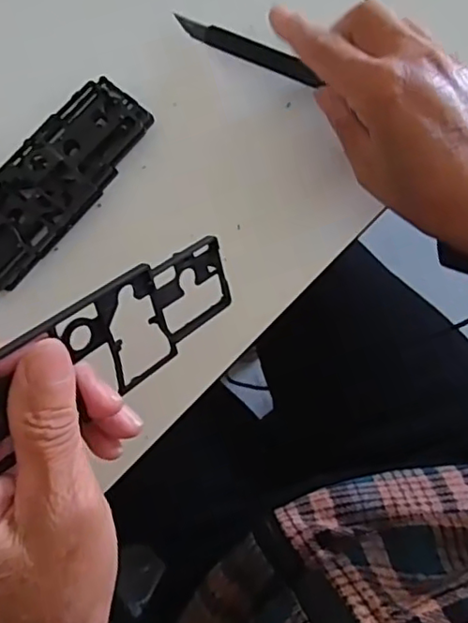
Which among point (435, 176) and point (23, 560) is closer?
point (23, 560)

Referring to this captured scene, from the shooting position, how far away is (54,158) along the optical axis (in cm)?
30.9

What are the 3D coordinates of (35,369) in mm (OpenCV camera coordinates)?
(-63, 18, 197)

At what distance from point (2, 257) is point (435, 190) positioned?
213 millimetres

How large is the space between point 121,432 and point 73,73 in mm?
209

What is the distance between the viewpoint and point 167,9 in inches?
13.20

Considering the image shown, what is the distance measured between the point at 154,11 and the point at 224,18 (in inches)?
1.62

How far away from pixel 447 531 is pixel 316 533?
0.255 feet

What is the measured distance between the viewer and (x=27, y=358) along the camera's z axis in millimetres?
196

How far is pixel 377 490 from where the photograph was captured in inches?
15.81

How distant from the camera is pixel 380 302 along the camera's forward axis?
0.529 meters

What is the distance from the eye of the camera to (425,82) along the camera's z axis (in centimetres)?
25.4

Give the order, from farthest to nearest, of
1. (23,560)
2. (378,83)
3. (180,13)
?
(180,13) > (378,83) > (23,560)

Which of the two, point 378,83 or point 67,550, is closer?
point 67,550

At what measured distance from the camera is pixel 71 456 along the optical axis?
20.0cm

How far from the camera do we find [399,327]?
531 mm

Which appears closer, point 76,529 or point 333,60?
point 76,529

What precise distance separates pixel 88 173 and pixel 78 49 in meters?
0.081

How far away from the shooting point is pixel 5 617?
19.4 centimetres

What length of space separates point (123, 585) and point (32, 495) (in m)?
0.101

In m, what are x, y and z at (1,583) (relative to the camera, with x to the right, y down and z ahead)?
(-0.070, 0.081, 0.191)

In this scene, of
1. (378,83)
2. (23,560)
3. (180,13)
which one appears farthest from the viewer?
(180,13)

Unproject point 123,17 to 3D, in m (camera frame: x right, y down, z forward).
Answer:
(-0.063, -0.169, 0.336)
